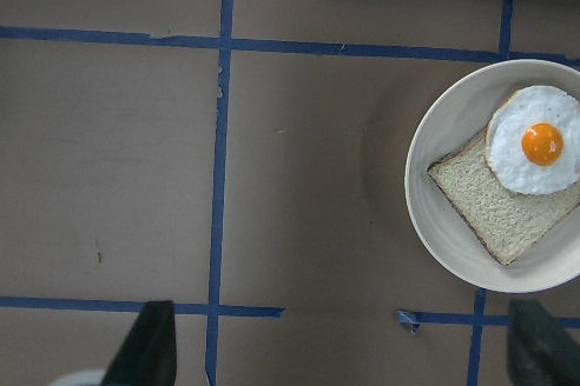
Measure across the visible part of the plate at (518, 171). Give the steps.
Physical span ≈ 19.9 cm
Opposite edges: (470, 74), (572, 277)
Apparent span = √((572 − 470)² + (277 − 74)²) = 227 px
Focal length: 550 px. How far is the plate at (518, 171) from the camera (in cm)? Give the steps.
Depth = focal length × physical span / apparent span = 550 × 19.9 / 227 = 48.2 cm
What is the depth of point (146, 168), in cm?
48.3
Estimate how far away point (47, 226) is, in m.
0.487
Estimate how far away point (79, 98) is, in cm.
47.5
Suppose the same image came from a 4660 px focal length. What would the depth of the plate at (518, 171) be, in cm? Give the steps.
Depth = focal length × physical span / apparent span = 4660 × 19.9 / 227 = 408.5 cm
